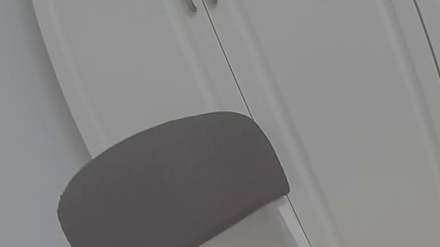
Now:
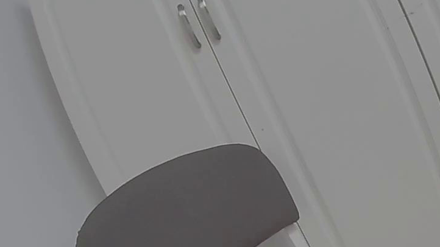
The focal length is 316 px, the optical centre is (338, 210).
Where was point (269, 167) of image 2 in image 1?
[261, 137]
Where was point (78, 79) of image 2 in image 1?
[70, 42]
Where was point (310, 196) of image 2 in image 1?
[303, 172]
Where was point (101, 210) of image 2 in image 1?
[85, 173]
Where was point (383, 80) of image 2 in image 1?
[383, 54]
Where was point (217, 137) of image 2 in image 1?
[209, 105]
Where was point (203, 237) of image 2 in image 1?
[190, 206]
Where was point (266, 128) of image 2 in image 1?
[260, 97]
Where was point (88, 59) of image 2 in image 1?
[81, 22]
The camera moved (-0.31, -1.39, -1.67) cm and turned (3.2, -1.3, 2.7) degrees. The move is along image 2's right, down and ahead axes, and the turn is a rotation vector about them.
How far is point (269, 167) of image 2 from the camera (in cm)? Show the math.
Match in image 1: (261, 137)
Lens distortion: small
With the camera's turn undone = (261, 137) rotated by (-3.2, 1.3, -2.7) degrees = (266, 159)
Parallax in y = 159 - 167 = -8 px, too small to triangulate
Estimated depth ≈ 61.4 cm
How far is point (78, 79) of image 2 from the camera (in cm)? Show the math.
Match in image 1: (70, 42)
Lens distortion: too large to triangulate
Estimated depth ≈ 57.7 cm
